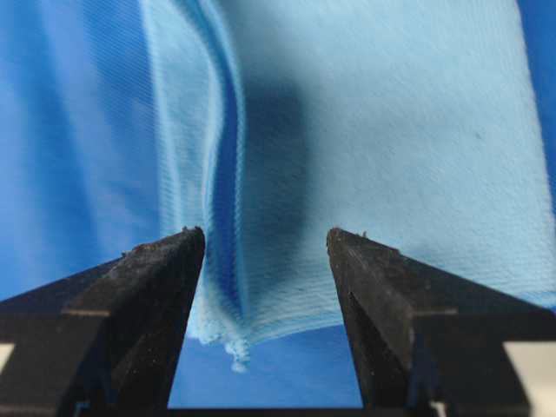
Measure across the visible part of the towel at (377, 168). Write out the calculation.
Real size ≈ 14.5 cm
Edges: (160, 188), (544, 154)
Apparent size = √((544 − 160)² + (188 − 154)²) = 386 px
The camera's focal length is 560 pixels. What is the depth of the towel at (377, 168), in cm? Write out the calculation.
Distance = focal length × real size / apparent size = 560 × 14.5 / 386 = 21.0 cm
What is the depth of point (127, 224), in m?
0.217
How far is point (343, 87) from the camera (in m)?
0.210
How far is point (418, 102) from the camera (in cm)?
21.1
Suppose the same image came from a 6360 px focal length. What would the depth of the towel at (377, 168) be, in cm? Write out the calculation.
Distance = focal length × real size / apparent size = 6360 × 14.5 / 386 = 238.9 cm
